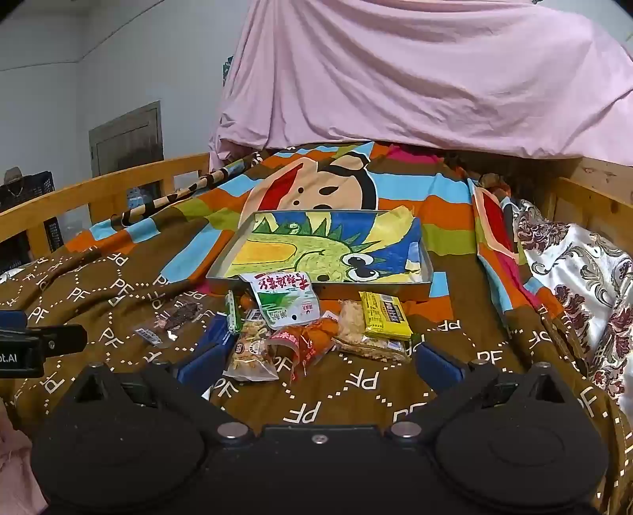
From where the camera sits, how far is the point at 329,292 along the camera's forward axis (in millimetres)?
425

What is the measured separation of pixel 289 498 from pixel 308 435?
1.8 centimetres

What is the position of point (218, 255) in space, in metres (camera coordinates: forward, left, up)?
(0.501, 0.179, 0.032)

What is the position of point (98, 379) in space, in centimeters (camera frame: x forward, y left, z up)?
(6.6, 6.6, -3.2)

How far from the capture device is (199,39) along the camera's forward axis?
106.2 cm

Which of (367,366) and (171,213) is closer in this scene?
(367,366)

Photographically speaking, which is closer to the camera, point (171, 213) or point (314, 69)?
point (171, 213)

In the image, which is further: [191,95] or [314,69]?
[191,95]

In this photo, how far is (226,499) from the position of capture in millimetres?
36

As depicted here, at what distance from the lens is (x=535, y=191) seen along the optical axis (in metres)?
0.69

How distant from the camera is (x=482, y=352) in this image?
0.29 metres

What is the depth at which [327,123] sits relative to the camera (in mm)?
845

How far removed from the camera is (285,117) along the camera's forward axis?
94.6 centimetres

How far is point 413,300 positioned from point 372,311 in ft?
0.35

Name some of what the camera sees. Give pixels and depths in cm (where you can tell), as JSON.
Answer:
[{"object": "clear mixed packet", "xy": [251, 353]}, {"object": "orange packet", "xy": [305, 345], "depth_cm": 30.2}, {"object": "floral quilt", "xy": [574, 269], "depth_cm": 31.7}, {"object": "wooden board", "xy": [586, 198]}, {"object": "yellow packet", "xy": [386, 317], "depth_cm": 32.8}]

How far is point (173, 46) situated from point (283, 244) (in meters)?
1.49

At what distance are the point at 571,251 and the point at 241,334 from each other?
1.630 ft

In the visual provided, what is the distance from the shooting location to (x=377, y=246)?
1.811 feet
